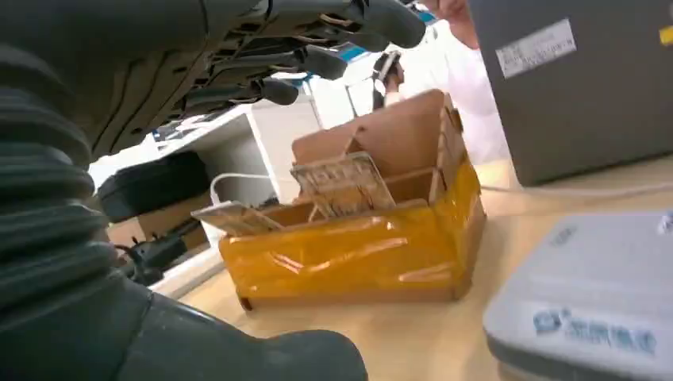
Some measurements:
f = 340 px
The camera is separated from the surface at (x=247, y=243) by 0.281 meters.
